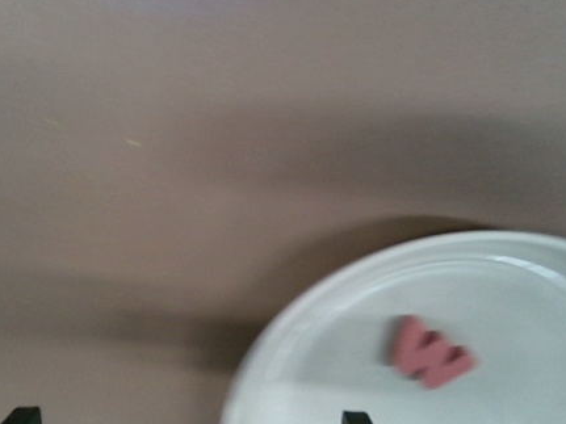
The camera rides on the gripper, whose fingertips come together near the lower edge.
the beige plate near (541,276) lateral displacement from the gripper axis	right by 137 millimetres
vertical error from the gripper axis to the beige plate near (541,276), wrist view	up by 39 millimetres
